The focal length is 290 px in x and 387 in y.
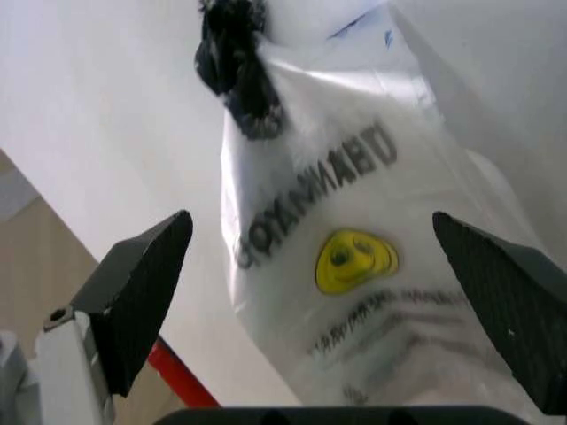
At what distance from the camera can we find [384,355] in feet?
1.19

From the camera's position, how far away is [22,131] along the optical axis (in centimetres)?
68.8

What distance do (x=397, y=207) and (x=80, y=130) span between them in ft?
1.96

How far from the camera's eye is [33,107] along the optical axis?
0.61 metres

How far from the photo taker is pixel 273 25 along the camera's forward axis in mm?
291

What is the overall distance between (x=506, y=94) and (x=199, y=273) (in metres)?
0.53

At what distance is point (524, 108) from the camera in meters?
0.23

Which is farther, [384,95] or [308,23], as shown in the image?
[308,23]

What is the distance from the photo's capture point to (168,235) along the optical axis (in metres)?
0.10

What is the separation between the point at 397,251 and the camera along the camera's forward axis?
0.946ft

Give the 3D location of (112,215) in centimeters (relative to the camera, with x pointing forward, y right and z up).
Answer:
(66.1, -38.9, -0.3)

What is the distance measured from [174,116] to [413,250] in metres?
0.34

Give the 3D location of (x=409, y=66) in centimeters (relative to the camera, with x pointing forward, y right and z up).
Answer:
(19.6, 8.9, 7.6)

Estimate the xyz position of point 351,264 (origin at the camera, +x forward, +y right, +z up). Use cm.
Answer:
(35.0, 8.6, -4.6)

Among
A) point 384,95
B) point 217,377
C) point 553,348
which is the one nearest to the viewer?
point 553,348

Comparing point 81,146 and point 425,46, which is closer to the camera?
point 425,46

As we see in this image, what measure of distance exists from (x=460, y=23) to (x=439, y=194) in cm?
10.4

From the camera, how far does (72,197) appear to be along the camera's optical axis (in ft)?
2.38

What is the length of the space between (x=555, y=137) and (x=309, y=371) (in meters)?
0.32

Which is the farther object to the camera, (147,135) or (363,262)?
(147,135)

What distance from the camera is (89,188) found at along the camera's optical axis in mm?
657

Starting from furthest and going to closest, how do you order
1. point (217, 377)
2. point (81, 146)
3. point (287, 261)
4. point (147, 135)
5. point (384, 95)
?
point (217, 377) → point (81, 146) → point (147, 135) → point (287, 261) → point (384, 95)

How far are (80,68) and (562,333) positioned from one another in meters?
0.60
